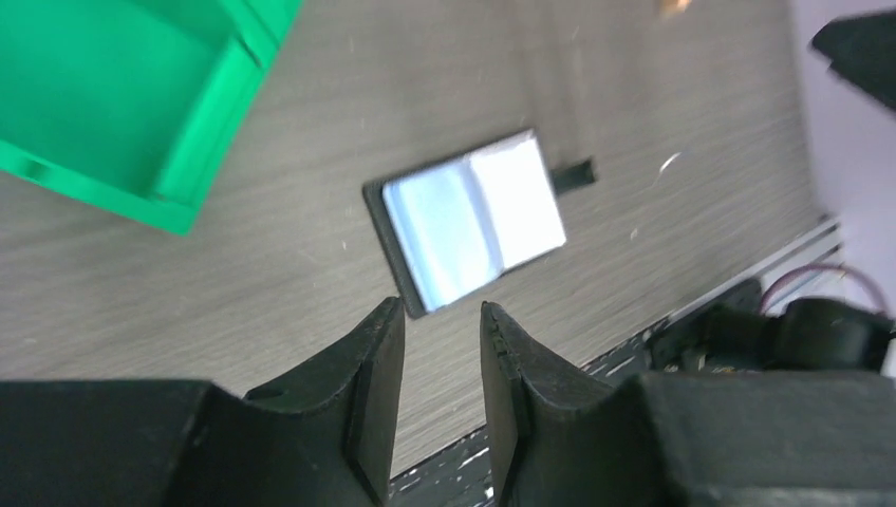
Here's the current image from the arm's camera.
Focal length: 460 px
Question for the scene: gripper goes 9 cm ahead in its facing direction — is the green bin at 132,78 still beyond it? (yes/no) yes
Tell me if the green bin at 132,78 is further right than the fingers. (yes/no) no
